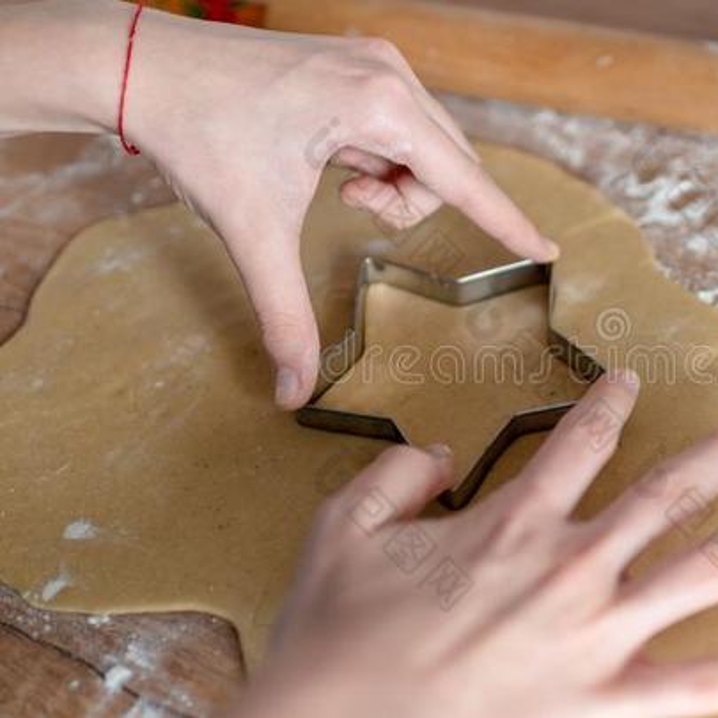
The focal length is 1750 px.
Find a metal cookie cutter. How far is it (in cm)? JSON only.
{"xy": [449, 296], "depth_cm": 64.4}
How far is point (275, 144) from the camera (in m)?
0.573
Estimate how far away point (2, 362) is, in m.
0.638
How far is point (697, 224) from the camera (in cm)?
67.4
